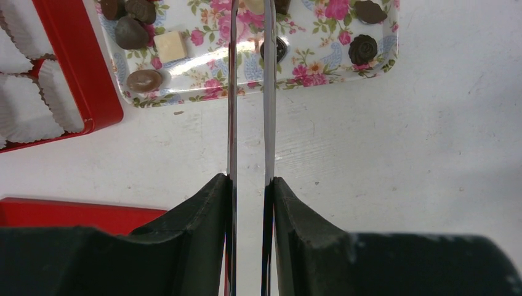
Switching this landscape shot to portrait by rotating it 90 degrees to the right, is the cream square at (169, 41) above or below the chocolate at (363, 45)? above
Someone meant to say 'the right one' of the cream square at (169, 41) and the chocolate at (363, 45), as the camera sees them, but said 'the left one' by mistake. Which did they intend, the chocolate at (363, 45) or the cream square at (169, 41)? the chocolate
